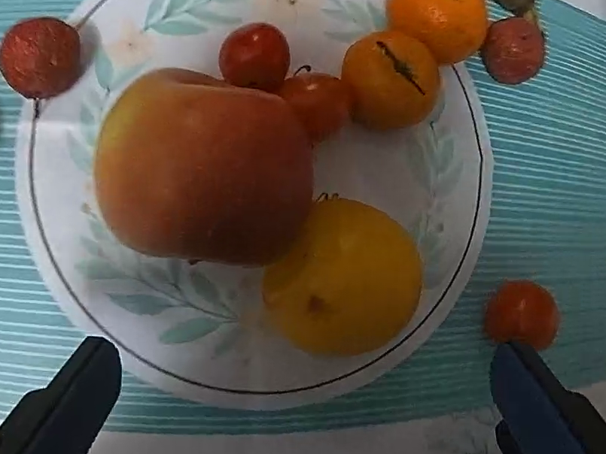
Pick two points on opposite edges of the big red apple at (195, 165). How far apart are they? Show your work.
Physical size ≈ 6.5 cm
Edges: (94, 154), (313, 179)
Size in the image = √((313 − 94)² + (179 − 154)²) = 220 px
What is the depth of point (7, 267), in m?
0.151
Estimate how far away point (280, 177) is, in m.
0.127
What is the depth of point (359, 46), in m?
0.167
